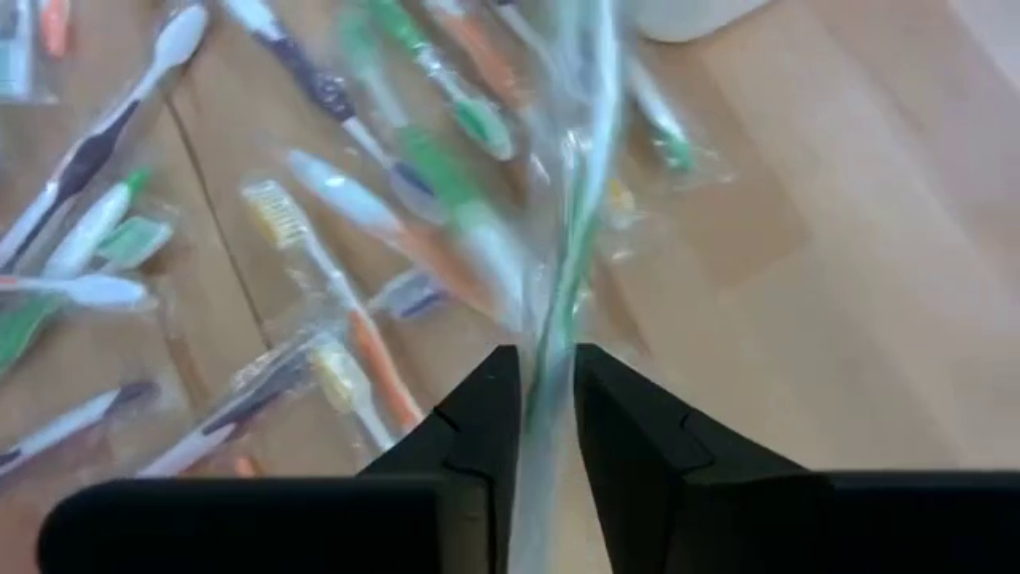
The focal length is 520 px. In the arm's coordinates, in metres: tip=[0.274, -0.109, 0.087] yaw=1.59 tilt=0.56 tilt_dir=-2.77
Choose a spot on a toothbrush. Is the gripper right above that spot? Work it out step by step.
Toothbrush: pixel (86, 158)
Going straight down, the gripper lands at: (583, 369)
Offset right in the image ≈ -0.227 m
Offset up in the image ≈ 0.095 m
Image right, in the arm's axes = (cos(yaw), sin(yaw)) = (cos(1.59), sin(1.59)) = (-0.019, 1.000)
Image up, in the arm's axes = (-sin(yaw), cos(yaw)) = (-1.000, -0.019)
Move = offset right × image right + offset up × image up = -0.227 × (-0.019, 1.000) + 0.095 × (-1.000, -0.019) = (-0.091, -0.229) m
Goal = tip + move = (0.274, -0.109) + (-0.091, -0.229) = (0.183, -0.338) m
Distance to move = √((-0.091)² + (-0.229)²) = 0.246 m
Lined up (within 0.02 m)? 0.246 ≥ 0.02, so no
